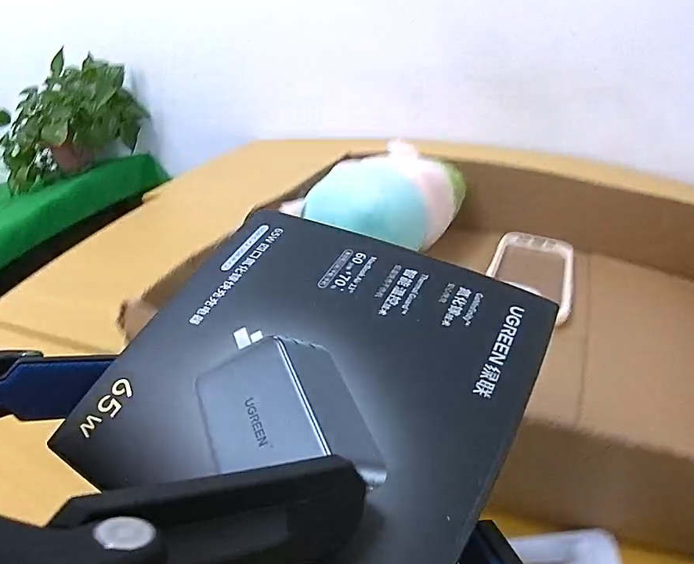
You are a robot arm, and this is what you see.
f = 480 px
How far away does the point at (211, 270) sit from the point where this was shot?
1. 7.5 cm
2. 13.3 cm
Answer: 2
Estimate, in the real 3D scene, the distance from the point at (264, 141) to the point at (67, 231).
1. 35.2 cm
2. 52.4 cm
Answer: 2
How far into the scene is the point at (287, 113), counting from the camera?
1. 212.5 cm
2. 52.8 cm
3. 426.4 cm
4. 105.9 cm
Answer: 4
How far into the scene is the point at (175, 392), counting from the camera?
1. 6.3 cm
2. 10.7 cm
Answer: 2
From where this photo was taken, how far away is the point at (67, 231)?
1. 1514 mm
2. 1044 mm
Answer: 2
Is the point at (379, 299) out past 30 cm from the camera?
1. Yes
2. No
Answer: 2
